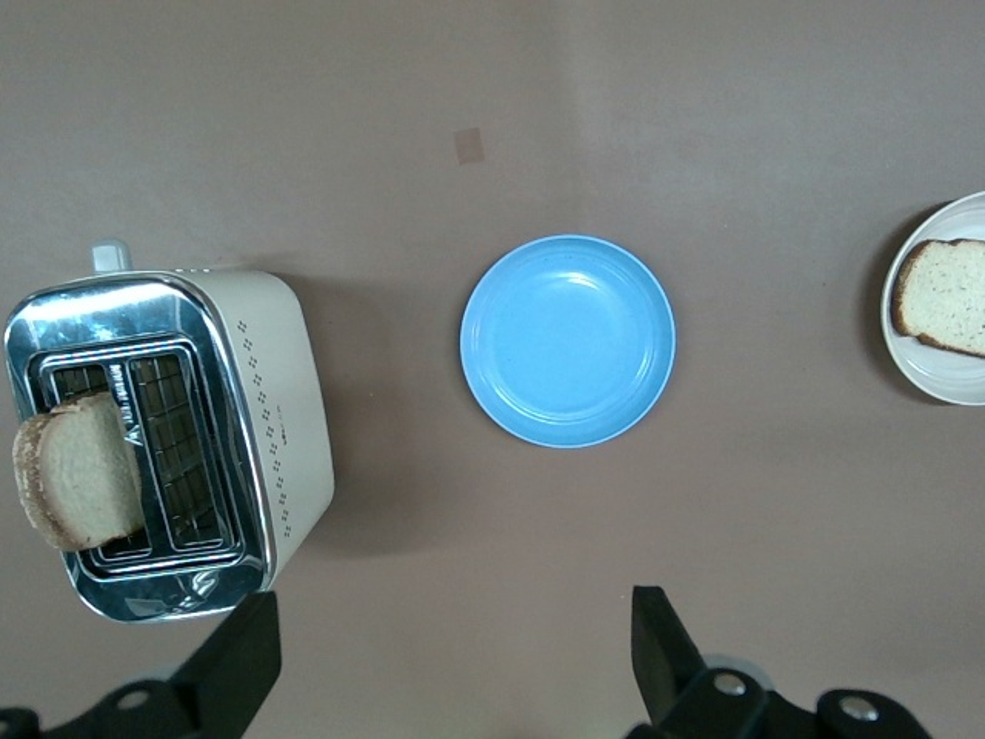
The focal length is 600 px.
how far left-right is the toaster at pixel (200, 353) relative to the hand 18.7 cm left
how far left-right is the blue plate at pixel (570, 339) relative to the hand 7.9 cm right
how far left-right is the slice at pixel (77, 473) relative to the hand 26.4 cm left
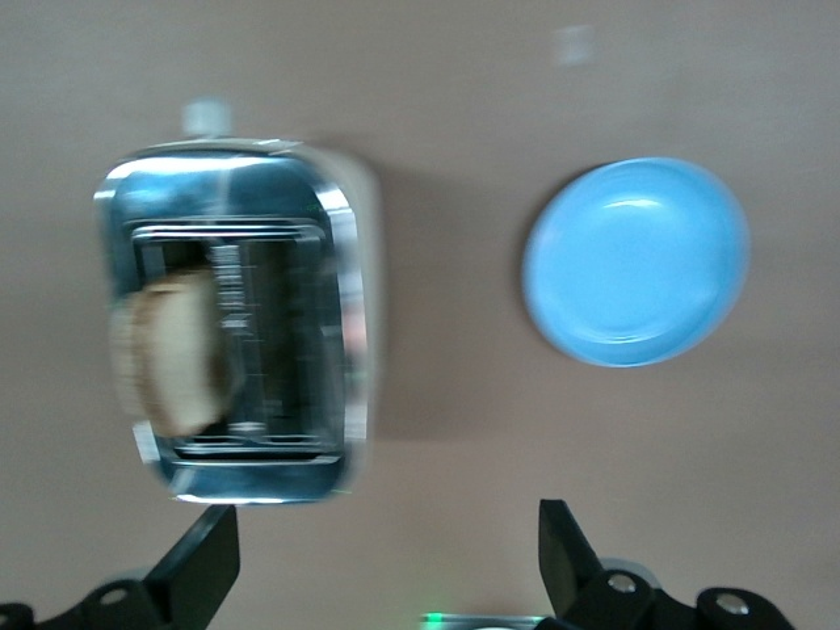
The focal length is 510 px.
how far left-right is the blue plate at pixel (637, 255) relative to the hand 21.3 cm right
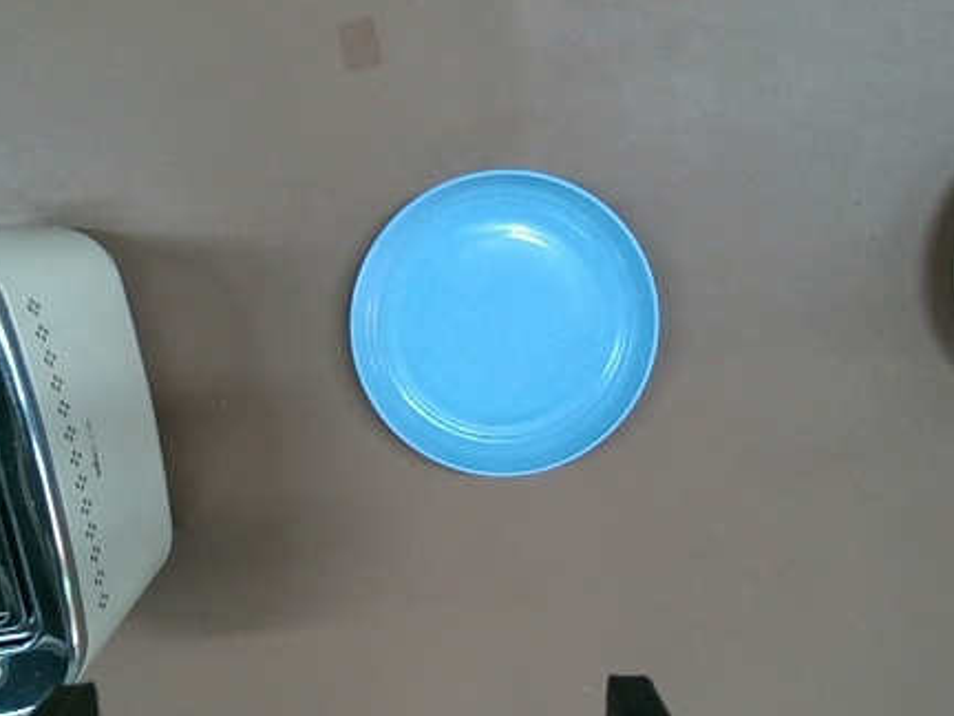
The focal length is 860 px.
how far left-right is the blue plate at pixel (506, 310) relative to the hand 7.1 cm right
